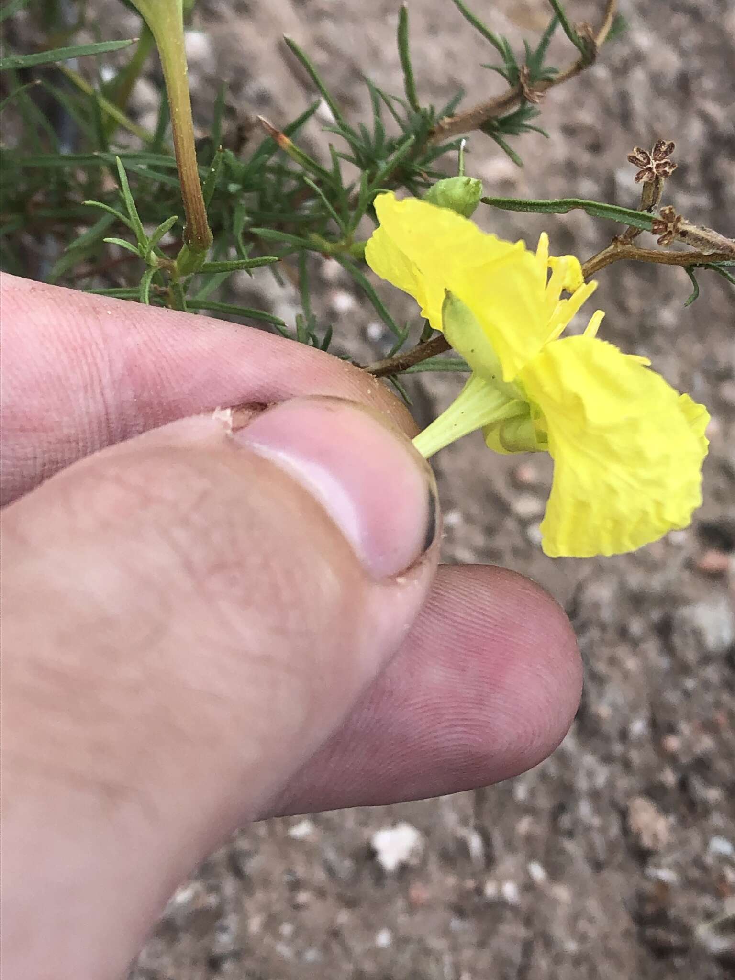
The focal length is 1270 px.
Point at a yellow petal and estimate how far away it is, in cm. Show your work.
Pixel: (614, 448)
Endpoints: (586, 338), (637, 546)
Apparent size = √((637 − 586)² + (546 − 338)²) = 214 px
Physical size ≈ 1.7 cm
Depth = focal length × physical size ÷ apparent size = 1270 × 1.7 ÷ 214 = 10.1 cm
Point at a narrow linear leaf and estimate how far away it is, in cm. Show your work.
Pixel: (573, 205)
Endpoints: (480, 199), (652, 218)
Apparent size = √((652 − 480)² + (218 − 199)²) = 173 px
Physical size ≈ 1.5 cm
Depth = focal length × physical size ÷ apparent size = 1270 × 1.5 ÷ 173 = 11.0 cm
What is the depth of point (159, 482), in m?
0.101
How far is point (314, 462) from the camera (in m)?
0.105
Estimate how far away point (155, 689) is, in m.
0.095
